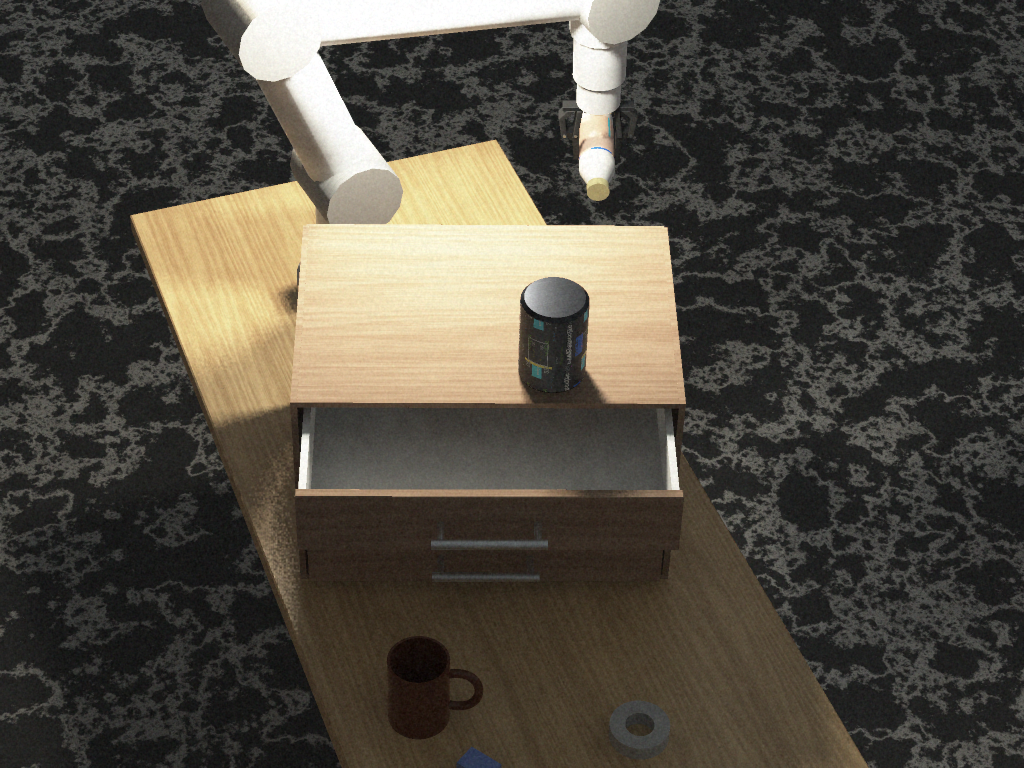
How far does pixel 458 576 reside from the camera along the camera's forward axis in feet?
8.643

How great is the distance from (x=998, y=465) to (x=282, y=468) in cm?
143.7

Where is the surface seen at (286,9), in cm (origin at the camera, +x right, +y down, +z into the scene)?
(-25.8, -42.9, 265.6)

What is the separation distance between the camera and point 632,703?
2551 millimetres

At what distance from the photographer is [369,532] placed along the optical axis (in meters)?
2.455

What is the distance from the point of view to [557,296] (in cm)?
247.4

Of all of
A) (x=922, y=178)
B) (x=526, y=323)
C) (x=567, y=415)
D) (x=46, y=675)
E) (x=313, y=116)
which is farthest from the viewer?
(x=922, y=178)

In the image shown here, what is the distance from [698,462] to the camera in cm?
377.3

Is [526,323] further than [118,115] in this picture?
No

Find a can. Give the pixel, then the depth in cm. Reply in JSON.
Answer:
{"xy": [553, 334], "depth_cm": 246.0}

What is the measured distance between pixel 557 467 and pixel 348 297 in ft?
1.017

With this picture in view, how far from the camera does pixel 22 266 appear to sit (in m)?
4.089

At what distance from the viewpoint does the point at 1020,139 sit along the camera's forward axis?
442.5 centimetres

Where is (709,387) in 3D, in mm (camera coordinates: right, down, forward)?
(332, 6, 3903)

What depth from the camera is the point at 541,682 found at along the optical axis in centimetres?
259.4

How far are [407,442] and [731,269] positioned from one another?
1.640m

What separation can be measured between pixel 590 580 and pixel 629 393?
0.276 meters
